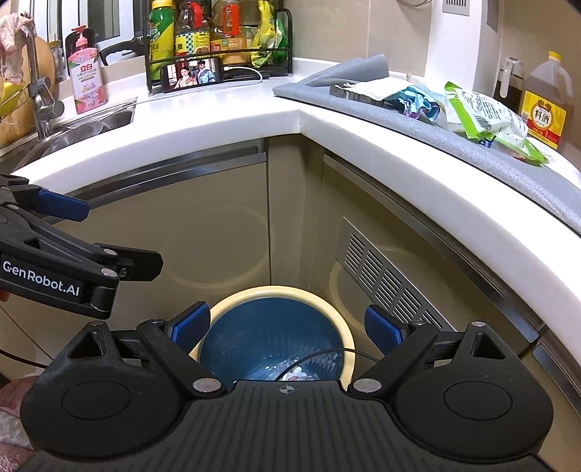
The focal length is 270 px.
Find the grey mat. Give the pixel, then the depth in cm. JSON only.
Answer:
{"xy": [472, 145], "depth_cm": 23.0}

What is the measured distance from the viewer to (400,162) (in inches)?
8.83

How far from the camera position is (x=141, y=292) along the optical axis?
16.24 inches

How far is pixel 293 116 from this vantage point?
359mm

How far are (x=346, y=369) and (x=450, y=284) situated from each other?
0.240m

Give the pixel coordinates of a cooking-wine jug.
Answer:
(545, 102)

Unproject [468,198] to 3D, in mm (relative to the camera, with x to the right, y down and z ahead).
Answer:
(138, -36, 175)

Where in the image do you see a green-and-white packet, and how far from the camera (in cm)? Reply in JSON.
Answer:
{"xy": [483, 116], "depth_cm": 26.9}

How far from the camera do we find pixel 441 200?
0.652 ft

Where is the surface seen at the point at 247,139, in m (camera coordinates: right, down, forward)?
(-0.058, -0.144, 0.352)

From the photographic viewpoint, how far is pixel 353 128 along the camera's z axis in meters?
0.274

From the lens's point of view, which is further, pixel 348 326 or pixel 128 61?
pixel 128 61

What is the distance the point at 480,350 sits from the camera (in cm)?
7.8

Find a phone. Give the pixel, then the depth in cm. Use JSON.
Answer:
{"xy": [193, 76], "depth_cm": 58.5}

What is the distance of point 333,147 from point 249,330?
428 mm

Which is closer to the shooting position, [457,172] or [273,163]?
[457,172]

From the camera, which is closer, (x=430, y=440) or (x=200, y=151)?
(x=430, y=440)

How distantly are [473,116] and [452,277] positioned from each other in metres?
0.223

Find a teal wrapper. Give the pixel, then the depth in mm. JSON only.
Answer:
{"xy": [414, 102], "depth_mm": 314}

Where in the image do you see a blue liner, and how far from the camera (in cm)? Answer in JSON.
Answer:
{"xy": [272, 330], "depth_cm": 59.8}

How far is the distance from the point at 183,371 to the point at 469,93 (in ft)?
1.399

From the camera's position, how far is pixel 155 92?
0.576 metres

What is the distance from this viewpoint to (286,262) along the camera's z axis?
591mm
